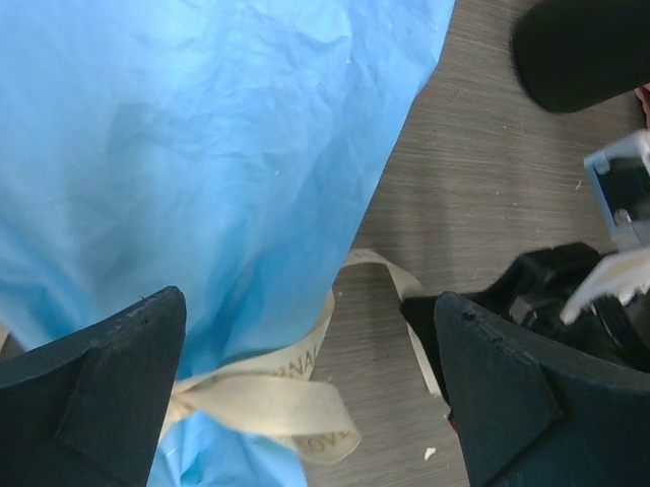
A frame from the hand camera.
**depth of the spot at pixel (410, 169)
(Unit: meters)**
Approximately 0.312 meters.

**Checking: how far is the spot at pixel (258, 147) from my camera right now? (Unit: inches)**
Approximately 7.2 inches.

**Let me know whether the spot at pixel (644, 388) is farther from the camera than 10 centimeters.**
No.

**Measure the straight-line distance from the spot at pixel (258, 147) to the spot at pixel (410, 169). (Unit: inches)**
Approximately 6.2 inches.

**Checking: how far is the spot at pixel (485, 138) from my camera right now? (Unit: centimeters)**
Approximately 35.0 centimeters.

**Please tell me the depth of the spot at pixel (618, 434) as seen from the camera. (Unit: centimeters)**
Approximately 5.9 centimeters.

